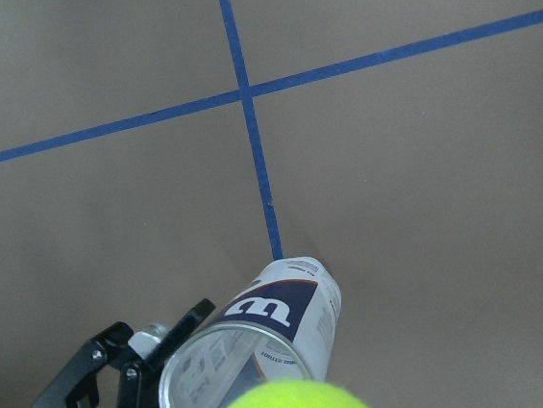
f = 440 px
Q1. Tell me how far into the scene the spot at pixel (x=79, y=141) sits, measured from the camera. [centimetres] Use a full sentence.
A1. Seen from the camera, the spot at pixel (x=79, y=141) lies at a depth of 44.5 centimetres.

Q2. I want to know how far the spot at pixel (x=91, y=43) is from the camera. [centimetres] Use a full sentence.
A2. Measured from the camera, the spot at pixel (x=91, y=43) is 43.2 centimetres away.

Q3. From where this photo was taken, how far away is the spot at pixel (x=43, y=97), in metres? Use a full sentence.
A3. Looking through the camera, the spot at pixel (x=43, y=97) is about 0.448 metres away.

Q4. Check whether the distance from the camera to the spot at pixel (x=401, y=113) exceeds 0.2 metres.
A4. yes

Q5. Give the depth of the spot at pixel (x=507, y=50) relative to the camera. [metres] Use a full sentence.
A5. The camera sees the spot at pixel (x=507, y=50) at a depth of 0.361 metres.

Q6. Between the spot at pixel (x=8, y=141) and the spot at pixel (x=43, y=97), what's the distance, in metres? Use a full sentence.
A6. The Euclidean distance from the spot at pixel (x=8, y=141) to the spot at pixel (x=43, y=97) measures 0.064 metres.

